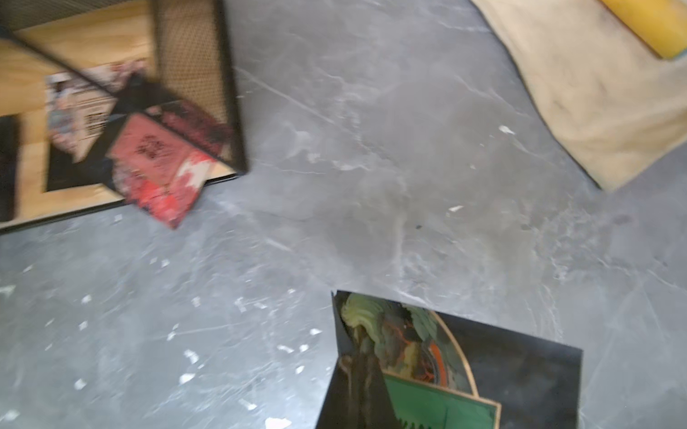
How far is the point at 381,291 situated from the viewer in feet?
0.71

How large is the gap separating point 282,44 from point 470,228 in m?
0.20

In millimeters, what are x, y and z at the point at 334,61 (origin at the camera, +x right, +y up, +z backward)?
(-7, 115, -240)

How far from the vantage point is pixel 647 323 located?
0.653 feet

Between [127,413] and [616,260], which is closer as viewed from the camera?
[616,260]

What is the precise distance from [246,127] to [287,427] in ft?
0.67

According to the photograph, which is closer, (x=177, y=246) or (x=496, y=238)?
(x=496, y=238)

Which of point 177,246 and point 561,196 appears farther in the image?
point 177,246

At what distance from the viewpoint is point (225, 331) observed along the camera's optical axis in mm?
227

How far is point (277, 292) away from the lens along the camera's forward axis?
227 millimetres

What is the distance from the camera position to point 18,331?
245mm

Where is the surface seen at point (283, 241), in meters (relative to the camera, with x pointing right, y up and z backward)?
(-0.044, -0.018, -0.230)

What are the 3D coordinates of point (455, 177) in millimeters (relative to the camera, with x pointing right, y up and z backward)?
(83, 26, -222)

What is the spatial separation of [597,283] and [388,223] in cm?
14.5

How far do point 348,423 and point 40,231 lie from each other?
307mm

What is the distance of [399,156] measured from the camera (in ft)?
0.75

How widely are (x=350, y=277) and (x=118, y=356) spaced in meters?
0.18

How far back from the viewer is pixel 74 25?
252mm

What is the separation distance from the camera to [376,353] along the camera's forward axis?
0.291ft

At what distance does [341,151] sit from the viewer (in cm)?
23.2

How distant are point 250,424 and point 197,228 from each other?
0.443 ft
